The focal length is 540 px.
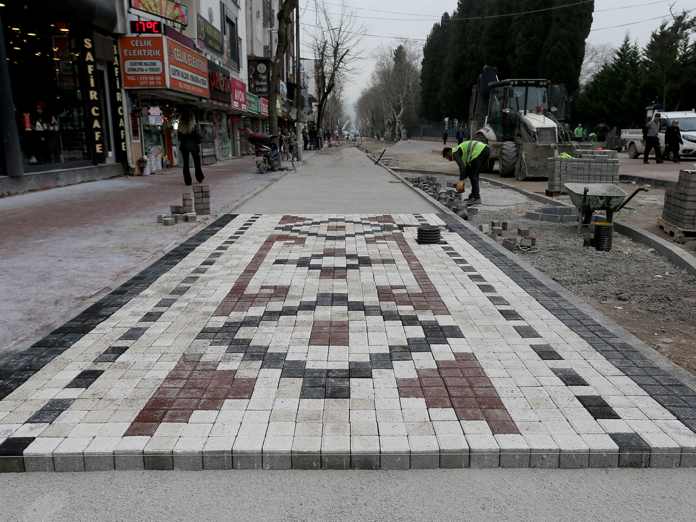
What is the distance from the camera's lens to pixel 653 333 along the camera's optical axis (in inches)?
182

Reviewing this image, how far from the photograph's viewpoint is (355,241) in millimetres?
7548

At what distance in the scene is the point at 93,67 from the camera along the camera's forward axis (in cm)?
1483

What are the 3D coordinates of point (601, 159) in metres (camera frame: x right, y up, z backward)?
(5.75, 2.29, -12.27)

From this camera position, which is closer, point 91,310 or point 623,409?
point 623,409

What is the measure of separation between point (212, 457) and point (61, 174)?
43.8ft

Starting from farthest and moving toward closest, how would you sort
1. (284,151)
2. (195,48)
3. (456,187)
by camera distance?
(284,151) > (195,48) > (456,187)

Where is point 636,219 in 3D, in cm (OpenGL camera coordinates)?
(543, 77, -1018)

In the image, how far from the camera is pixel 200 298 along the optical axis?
5029 mm

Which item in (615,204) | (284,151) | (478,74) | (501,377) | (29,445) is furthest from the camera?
(478,74)

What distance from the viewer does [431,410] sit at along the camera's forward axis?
3042 mm

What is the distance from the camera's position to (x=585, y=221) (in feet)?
29.7

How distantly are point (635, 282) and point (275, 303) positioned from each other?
4.14 meters

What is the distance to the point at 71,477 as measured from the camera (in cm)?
262

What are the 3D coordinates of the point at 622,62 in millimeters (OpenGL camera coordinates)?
(23302, 16847, -45978)

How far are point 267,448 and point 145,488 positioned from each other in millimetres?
591

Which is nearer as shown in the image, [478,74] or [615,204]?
[615,204]

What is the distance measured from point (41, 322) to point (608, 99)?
48604 millimetres

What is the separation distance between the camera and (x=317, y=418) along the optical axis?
2.96m

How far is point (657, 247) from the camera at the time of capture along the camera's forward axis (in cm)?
766

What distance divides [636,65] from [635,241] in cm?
4300

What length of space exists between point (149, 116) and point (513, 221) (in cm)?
1356

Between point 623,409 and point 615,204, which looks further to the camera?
point 615,204
